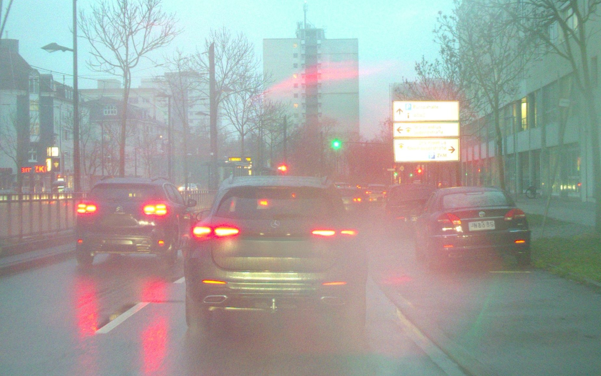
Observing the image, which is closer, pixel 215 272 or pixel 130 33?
pixel 215 272

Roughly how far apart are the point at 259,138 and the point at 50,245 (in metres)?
10.1

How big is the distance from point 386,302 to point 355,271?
423 mm

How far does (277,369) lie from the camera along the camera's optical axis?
10333 mm

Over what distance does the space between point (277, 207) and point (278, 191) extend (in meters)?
0.32

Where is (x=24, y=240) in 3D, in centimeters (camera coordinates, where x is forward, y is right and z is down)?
(2207, -547, 105)

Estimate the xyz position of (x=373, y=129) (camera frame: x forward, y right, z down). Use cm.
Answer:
(4640, 304, -243)

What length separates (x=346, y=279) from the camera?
1044 cm

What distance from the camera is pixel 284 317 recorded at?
10382 millimetres

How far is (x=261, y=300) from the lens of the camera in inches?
412

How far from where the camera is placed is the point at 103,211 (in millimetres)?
19819

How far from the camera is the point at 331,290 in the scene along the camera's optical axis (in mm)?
10415

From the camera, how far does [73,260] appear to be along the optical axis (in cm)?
1974

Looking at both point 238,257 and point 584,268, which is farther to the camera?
point 584,268

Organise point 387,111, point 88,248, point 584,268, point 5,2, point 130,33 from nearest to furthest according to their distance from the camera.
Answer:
point 584,268 → point 88,248 → point 5,2 → point 130,33 → point 387,111

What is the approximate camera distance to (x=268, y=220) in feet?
34.3

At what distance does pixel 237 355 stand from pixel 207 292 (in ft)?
2.12

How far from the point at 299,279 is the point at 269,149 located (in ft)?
4.06

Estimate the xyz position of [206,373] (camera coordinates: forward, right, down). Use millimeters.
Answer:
(10370, -881, 1717)

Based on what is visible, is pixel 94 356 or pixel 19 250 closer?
pixel 94 356

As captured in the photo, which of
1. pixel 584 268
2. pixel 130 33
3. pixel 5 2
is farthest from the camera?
pixel 130 33

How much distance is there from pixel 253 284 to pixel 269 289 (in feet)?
0.51

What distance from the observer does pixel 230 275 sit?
10.4 metres
